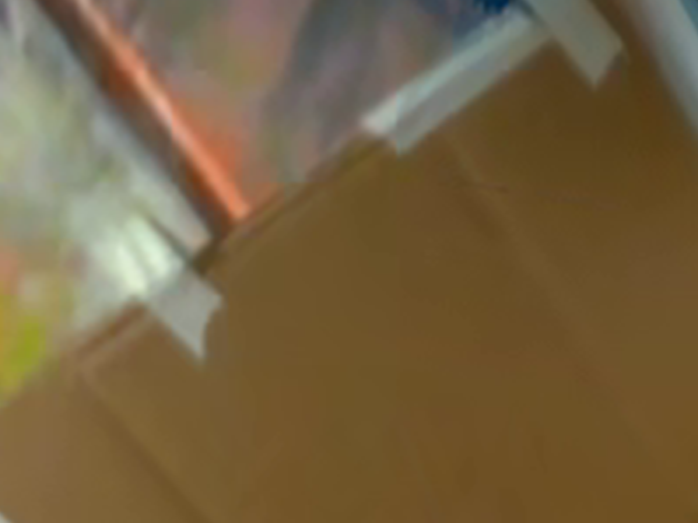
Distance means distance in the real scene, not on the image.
distance from point [306, 289] to point [180, 307]? No need to be exact. Reply in plain English.
Answer: Approximately 108 mm.
Camera-to-point [180, 307] range? No need to be exact. Reply in plain English.
Answer: Close to 1045 mm.
How far is point [608, 19] to point [506, 121]? No need to be exact. Reply in plain English.
Answer: The distance is about 140 mm.
Find out if point [506, 121] is farther than 2000 mm from the camera
Return a boolean.
Answer: false
How far does point [496, 184] lie from the point of view of this shot? No need to be exact. Reply in plain English.
Answer: It's roughly 1075 mm from the lens.
